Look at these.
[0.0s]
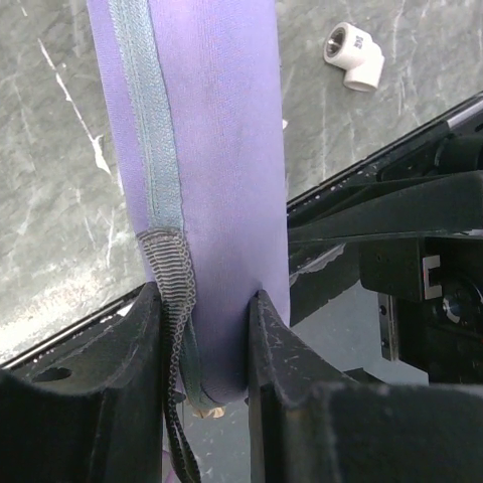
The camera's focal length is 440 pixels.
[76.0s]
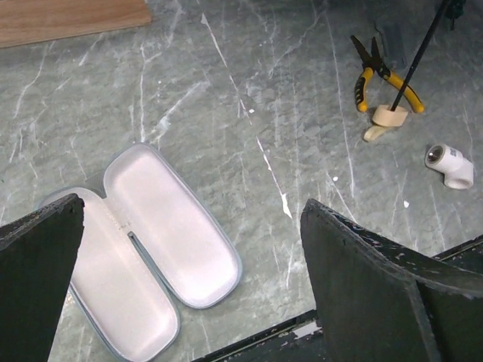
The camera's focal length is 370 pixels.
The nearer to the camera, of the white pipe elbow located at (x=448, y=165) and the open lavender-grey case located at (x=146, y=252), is the open lavender-grey case.
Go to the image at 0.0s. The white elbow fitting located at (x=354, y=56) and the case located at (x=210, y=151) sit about 34.9 cm from each other.
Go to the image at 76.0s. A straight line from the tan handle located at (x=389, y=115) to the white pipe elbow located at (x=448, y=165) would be 10.4 cm long.
